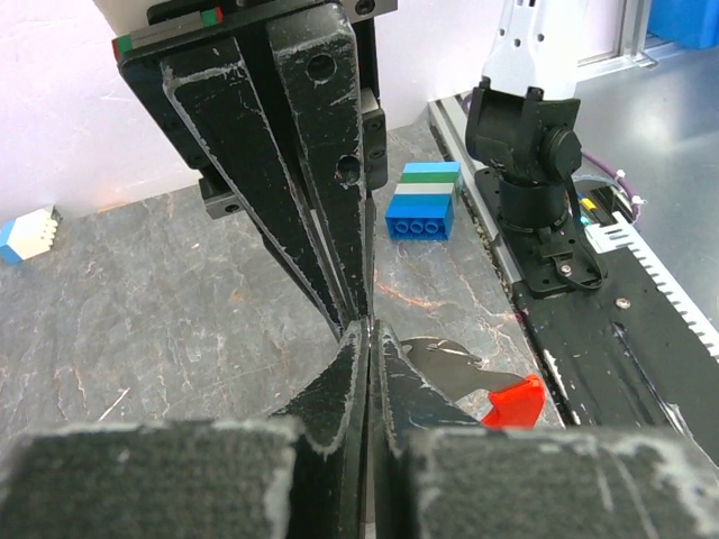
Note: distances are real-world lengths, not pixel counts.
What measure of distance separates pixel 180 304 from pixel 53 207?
1.267 ft

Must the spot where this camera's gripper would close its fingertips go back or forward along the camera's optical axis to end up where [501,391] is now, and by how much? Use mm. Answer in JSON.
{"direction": "forward", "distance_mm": 29}

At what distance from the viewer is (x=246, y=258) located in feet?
1.860

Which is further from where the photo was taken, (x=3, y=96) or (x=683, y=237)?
(x=3, y=96)

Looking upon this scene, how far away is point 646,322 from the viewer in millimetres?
378

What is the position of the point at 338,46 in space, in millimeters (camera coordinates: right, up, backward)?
(-5, 56, -123)

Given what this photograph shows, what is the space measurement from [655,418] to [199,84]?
35.3cm

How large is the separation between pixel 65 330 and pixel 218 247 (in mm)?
191

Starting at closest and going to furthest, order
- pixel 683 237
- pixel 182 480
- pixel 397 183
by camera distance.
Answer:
1. pixel 182 480
2. pixel 683 237
3. pixel 397 183

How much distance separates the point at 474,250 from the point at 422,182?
3.97 inches

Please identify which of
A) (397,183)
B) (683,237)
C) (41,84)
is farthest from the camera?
(41,84)

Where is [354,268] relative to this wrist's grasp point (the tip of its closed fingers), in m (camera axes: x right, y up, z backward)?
(-0.005, 0.019, -0.014)

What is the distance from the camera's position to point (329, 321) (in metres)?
0.171

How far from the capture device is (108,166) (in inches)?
29.00

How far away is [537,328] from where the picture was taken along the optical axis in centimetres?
40.2

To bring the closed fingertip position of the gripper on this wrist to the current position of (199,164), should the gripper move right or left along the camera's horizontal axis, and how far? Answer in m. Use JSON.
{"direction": "left", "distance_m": 0.057}

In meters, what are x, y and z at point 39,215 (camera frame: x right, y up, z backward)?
(-0.464, 0.079, -0.719)

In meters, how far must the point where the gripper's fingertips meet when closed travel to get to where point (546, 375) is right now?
0.281

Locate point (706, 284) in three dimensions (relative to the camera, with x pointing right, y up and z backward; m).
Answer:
(0.288, -0.013, -0.390)

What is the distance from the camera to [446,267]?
47.8 centimetres

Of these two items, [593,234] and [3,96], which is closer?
[593,234]

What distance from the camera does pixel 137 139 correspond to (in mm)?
714

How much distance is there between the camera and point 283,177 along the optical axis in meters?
0.146

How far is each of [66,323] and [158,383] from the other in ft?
0.591

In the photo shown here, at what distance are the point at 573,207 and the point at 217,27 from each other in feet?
1.289

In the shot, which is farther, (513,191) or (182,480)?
(513,191)

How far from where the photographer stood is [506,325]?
415mm
